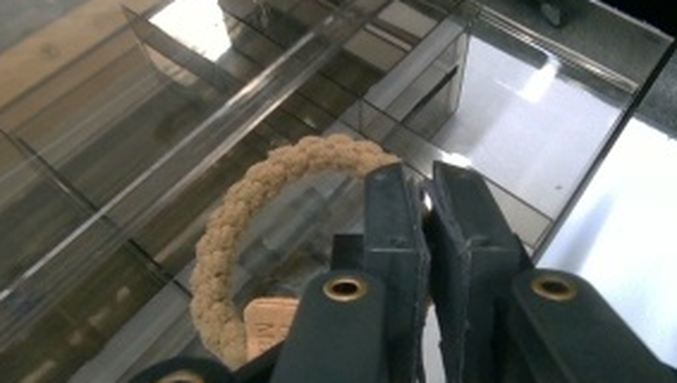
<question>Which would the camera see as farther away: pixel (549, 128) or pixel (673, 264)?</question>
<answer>Pixel (549, 128) is deeper.</answer>
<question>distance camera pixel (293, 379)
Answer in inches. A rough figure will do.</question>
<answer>Somewhere near 2 inches.</answer>
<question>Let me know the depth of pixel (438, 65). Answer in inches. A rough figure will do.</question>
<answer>The depth is 8 inches.</answer>
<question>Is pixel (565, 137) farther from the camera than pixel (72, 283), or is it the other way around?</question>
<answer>pixel (565, 137)</answer>
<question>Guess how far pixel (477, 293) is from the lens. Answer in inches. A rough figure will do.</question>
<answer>The camera is 3 inches from pixel (477, 293).</answer>
